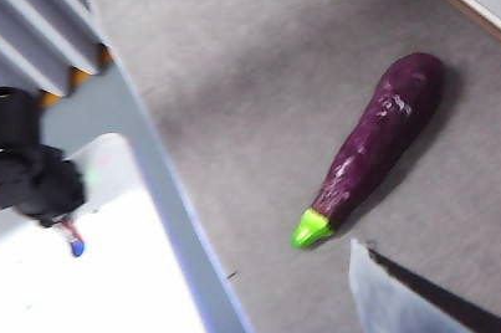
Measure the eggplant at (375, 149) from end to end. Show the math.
Physical span ~ 15.3 cm
Opposite edges: (324, 239), (431, 55)
Span in the image = sqrt((431 - 324)**2 + (239 - 55)**2) = 213 px
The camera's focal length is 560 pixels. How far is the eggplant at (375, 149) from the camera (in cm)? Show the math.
Depth = focal length * physical span / span in the image = 560 * 15.3 / 213 = 40.2 cm
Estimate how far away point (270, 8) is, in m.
0.541
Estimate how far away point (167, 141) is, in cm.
52.7
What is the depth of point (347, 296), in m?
0.386
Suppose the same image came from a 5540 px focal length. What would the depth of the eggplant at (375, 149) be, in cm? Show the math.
Depth = focal length * physical span / span in the image = 5540 * 15.3 / 213 = 397.9 cm
